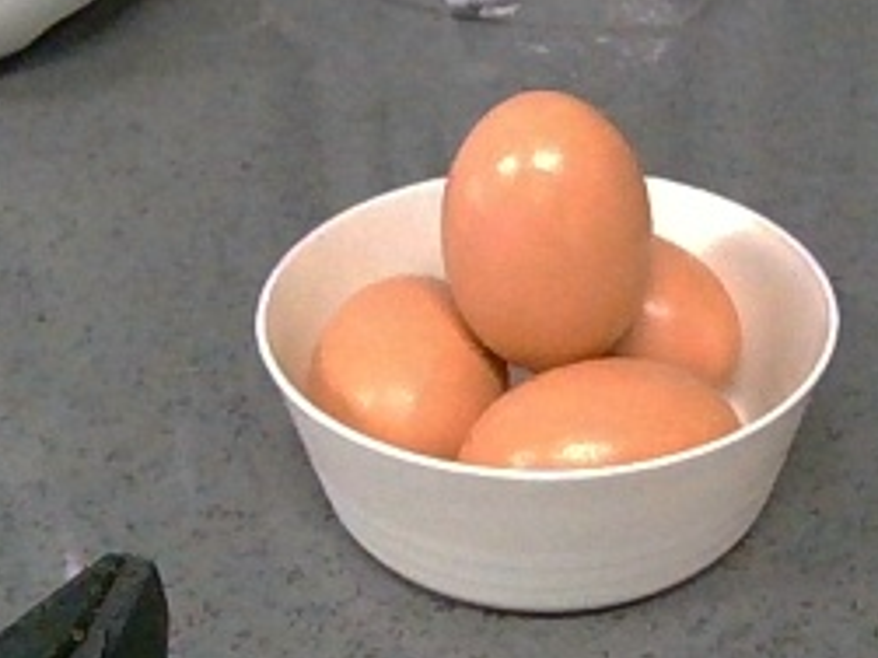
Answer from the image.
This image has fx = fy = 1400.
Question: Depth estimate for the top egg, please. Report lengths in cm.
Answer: 26.6

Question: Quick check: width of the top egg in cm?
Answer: 4.1

